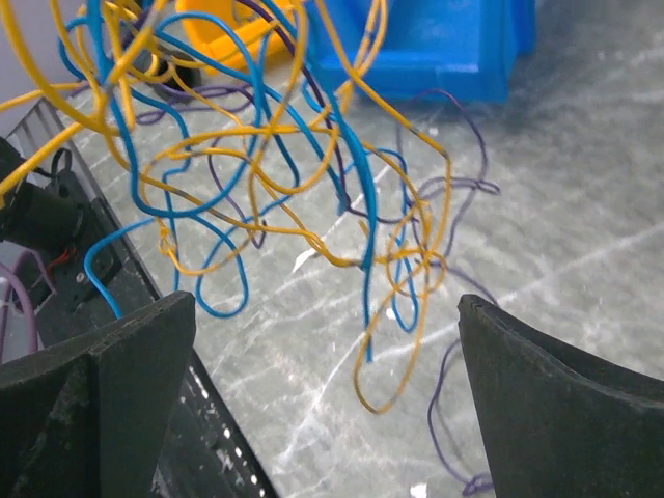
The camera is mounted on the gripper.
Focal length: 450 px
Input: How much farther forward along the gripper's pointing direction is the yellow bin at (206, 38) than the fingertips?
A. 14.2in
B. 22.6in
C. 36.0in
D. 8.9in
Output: A
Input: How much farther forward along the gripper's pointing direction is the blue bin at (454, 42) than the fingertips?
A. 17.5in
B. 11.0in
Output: B
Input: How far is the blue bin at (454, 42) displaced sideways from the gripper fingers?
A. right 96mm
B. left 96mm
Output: A
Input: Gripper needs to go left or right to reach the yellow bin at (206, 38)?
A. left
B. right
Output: A
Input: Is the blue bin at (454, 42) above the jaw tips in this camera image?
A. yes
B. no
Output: A
